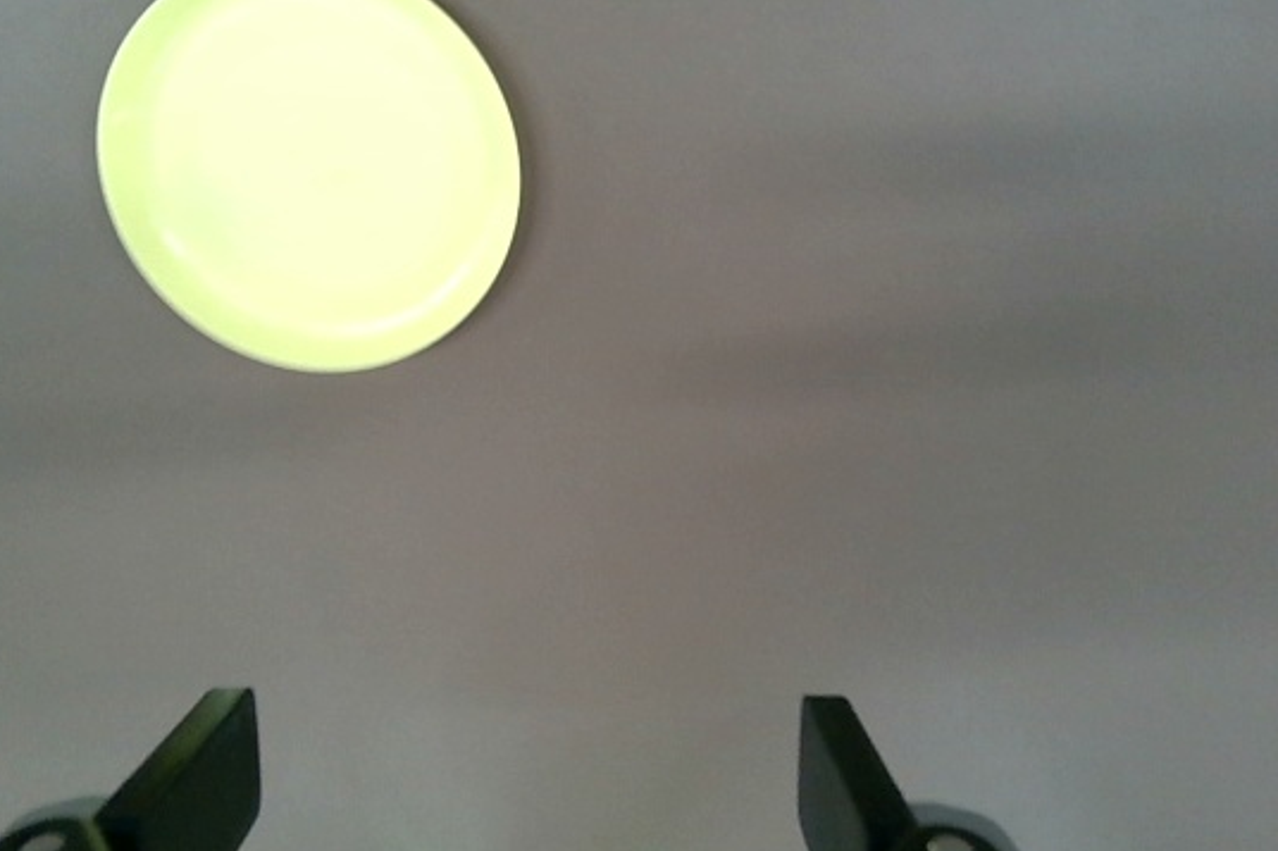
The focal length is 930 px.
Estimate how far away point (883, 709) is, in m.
0.57
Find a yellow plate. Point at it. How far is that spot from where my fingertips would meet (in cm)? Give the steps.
Where the fingertips would meet: pixel (539, 718), depth ≈ 16.4 cm
Yellow plate: pixel (311, 153), depth ≈ 42.1 cm
Forward = object depth − fingertip depth = 42.1 − 16.4 = 25.7 cm
Right of the fingertips ≈ -12.1 cm
Down from the fingertips ≈ -16.5 cm
Distance = √(forward² + right² + down²) = √(25.7² + (-12.1)² + (-16.5)²) = 32.9 cm
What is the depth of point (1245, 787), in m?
0.61
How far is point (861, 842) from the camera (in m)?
0.12
